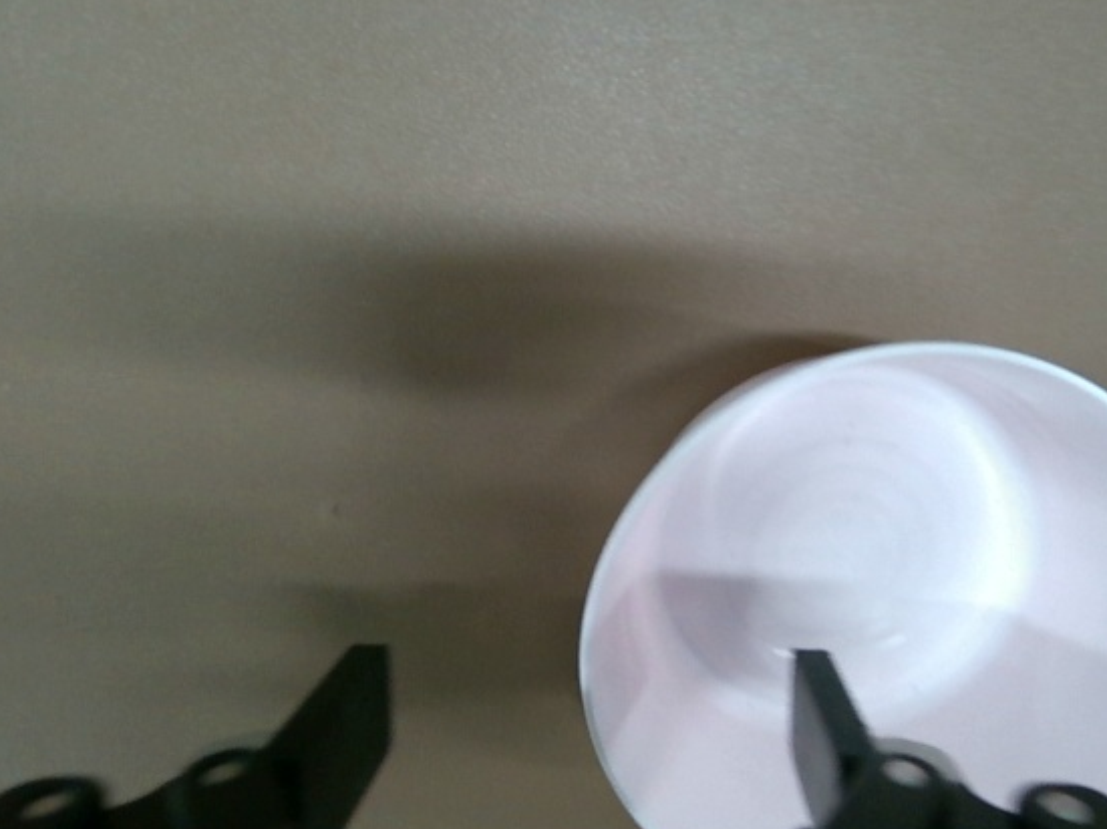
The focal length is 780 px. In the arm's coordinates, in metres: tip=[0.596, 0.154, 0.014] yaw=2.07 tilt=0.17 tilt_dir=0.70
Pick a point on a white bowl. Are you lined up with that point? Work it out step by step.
White bowl: pixel (944, 514)
Where the gripper would land: (591, 671)
Gap right in the image: about 0.085 m
Gap up in the image: about 0.022 m
Image right, in the arm's axes = (cos(yaw), sin(yaw)) = (cos(2.07), sin(2.07)) = (-0.479, 0.878)
Image up, in the arm's axes = (-sin(yaw), cos(yaw)) = (-0.878, -0.479)
Move = gap right * image right + gap up * image up = 0.085 * (-0.479, 0.878) + 0.022 * (-0.878, -0.479) = (-0.060, 0.064) m
Target = tip + move = (0.596, 0.154) + (-0.060, 0.064) = (0.536, 0.218) m
Length of the move = sqrt((-0.060)^2 + 0.064^2) = 0.088 m
Lined up (within 0.02 m)? 0.088 >= 0.02, so no
